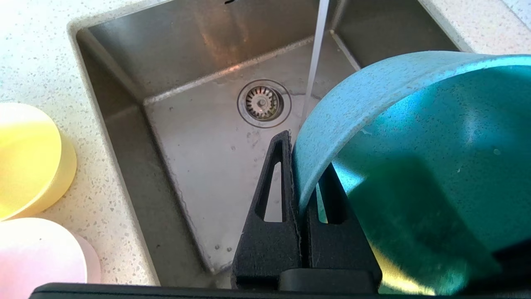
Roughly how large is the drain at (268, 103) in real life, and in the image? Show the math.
True span: about 12.0 cm
Opposite edges: (237, 103), (290, 103)
Span in pixels = 290 - 237 = 53 px
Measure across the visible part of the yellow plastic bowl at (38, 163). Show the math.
True span: about 10.4 cm
Opposite edges: (38, 109), (38, 212)
Span in pixels = 212 - 109 = 103 px
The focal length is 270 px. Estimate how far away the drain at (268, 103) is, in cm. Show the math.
Distance = focal length * true span / span in pixels = 270 * 12.0 / 53 = 61.1 cm
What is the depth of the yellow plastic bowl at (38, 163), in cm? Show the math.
Distance = focal length * true span / span in pixels = 270 * 10.4 / 103 = 27.3 cm
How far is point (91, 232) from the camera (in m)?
0.28
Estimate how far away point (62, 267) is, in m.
0.25
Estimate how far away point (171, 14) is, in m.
0.43
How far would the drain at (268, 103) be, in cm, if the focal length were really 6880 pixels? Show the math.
Distance = focal length * true span / span in pixels = 6880 * 12.0 / 53 = 1557.7 cm
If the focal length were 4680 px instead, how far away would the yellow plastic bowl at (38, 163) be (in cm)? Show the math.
Distance = focal length * true span / span in pixels = 4680 * 10.4 / 103 = 472.5 cm
